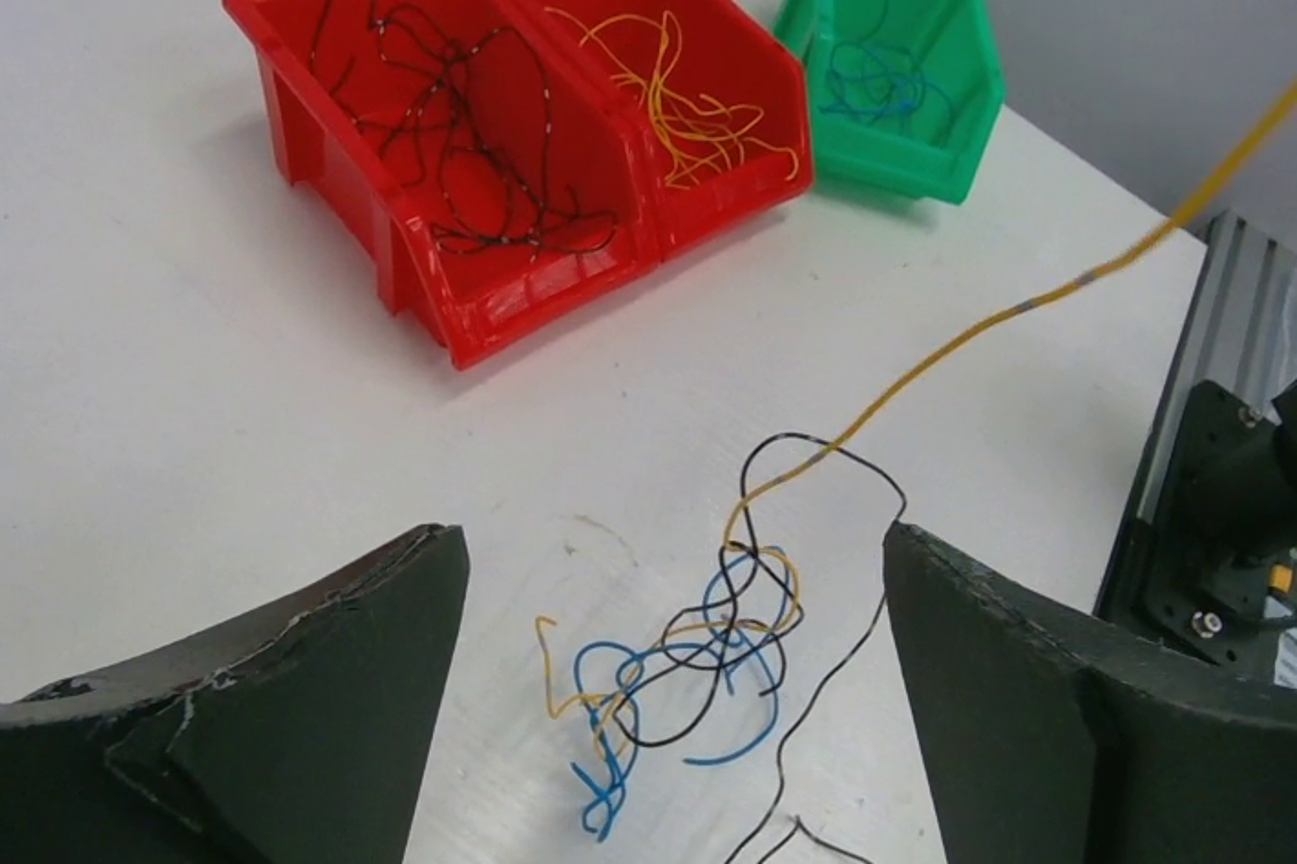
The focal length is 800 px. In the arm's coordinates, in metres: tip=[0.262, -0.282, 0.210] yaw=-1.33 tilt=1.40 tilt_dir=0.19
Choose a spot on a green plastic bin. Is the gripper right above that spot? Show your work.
Green plastic bin: pixel (903, 147)
Spot straight below the gripper: (538, 725)
Error right in the image ≈ 0.178 m
Error up in the image ≈ 0.332 m
Image right, in the arm's axes = (cos(yaw), sin(yaw)) = (cos(-1.33), sin(-1.33)) = (0.238, -0.971)
Image up, in the arm's axes = (-sin(yaw), cos(yaw)) = (0.971, 0.238)
Move = error right × image right + error up × image up = 0.178 × (0.238, -0.971) + 0.332 × (0.971, 0.238) = (0.365, -0.094) m
Target = tip + move = (0.262, -0.282) + (0.365, -0.094) = (0.627, -0.376) m
Length of the move = √(0.365² + (-0.094)²) = 0.377 m
Lined up (within 0.02 m)? 0.377 ≥ 0.02, so no
